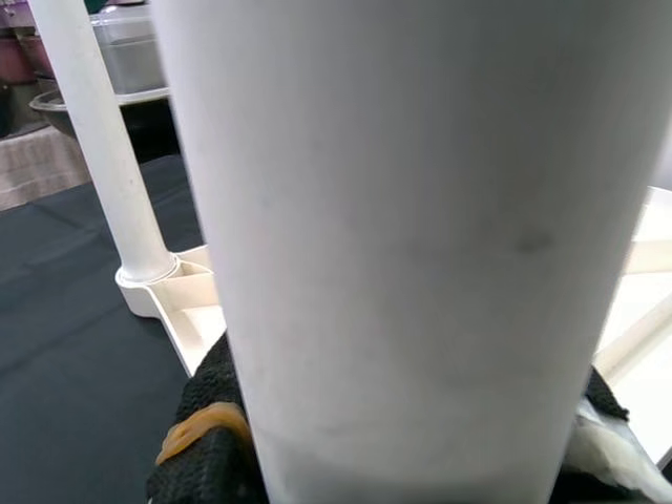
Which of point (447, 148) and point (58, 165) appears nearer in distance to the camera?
point (447, 148)

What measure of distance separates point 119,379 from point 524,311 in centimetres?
29.4

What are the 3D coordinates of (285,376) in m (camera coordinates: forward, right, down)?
(0.060, -0.008, 0.019)

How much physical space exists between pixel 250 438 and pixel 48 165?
1.147 metres

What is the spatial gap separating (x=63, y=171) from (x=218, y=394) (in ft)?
3.771

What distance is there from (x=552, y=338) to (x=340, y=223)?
0.105ft

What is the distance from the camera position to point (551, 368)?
2.26 inches

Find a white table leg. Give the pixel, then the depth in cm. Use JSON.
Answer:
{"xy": [399, 242], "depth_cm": 4.9}

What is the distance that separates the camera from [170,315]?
1.049 feet

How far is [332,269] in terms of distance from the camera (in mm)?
52

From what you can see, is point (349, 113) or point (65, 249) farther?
point (65, 249)

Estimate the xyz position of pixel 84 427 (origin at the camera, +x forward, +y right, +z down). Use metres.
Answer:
(0.248, -0.150, 0.108)

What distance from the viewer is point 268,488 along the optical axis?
0.223 feet

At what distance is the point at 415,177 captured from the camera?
0.154 ft

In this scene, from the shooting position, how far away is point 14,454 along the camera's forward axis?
0.236 meters

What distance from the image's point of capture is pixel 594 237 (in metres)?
0.051

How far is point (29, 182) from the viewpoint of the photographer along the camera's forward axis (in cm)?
95.8

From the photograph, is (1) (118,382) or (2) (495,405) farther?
(1) (118,382)
